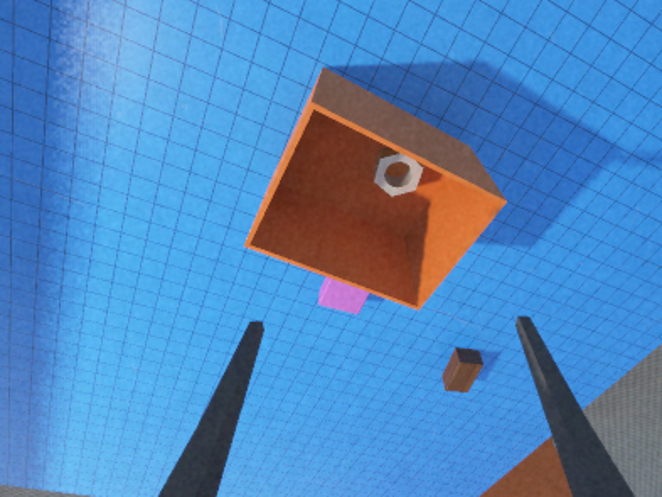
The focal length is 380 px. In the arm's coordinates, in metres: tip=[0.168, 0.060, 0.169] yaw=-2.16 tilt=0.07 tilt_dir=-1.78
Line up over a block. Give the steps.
Block: at (342, 297)
Where the gripper would land: (372, 150)
Error right in the picture: about -0.030 m
Error up in the picture: about -0.130 m
Picture right, in the arm's axes = (cos(yaw), sin(yaw)) = (cos(-2.16), sin(-2.16)) = (-0.556, -0.831)
Picture up, in the arm's axes = (-sin(yaw), cos(yaw)) = (0.831, -0.556)
Move = error right * picture right + error up * picture up = -0.030 * (-0.556, -0.831) + (-0.130) * (0.831, -0.556) = (-0.091, 0.097) m
Goal = tip + move = (0.168, 0.060) + (-0.091, 0.097) = (0.077, 0.157) m
Distance to move = sqrt((-0.091)^2 + 0.097^2) = 0.133 m
Lined up to begin with (within 0.02 m)? 0.133 >= 0.02, so no
